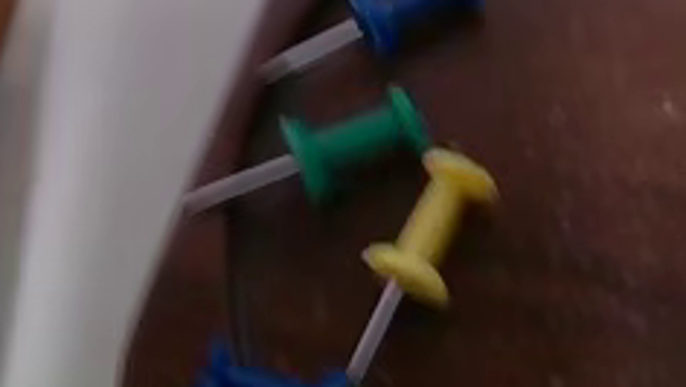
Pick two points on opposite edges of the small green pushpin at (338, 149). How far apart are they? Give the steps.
Real span ≈ 2.4 cm
Edges: (193, 190), (425, 125)
Span in the image = √((425 − 193)² + (190 − 125)²) = 241 px
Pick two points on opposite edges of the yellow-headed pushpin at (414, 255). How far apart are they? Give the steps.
Real span ≈ 2.4 cm
Edges: (352, 385), (463, 157)
Span in the image = √((463 − 352)² + (385 − 157)²) = 254 px
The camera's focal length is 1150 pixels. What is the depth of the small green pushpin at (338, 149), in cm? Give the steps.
Distance from the camera = focal length × real span ÷ span in the image = 1150 × 2.4 ÷ 241 = 11.5 cm
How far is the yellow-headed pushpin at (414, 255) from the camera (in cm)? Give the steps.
Distance from the camera = focal length × real span ÷ span in the image = 1150 × 2.4 ÷ 254 = 10.9 cm
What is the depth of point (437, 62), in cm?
11.6
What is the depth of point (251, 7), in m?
0.131
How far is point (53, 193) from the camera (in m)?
0.123
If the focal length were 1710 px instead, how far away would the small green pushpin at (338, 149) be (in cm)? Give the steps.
Distance from the camera = focal length × real span ÷ span in the image = 1710 × 2.4 ÷ 241 = 17.0 cm
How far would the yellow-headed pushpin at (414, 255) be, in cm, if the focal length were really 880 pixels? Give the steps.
Distance from the camera = focal length × real span ÷ span in the image = 880 × 2.4 ÷ 254 = 8.3 cm
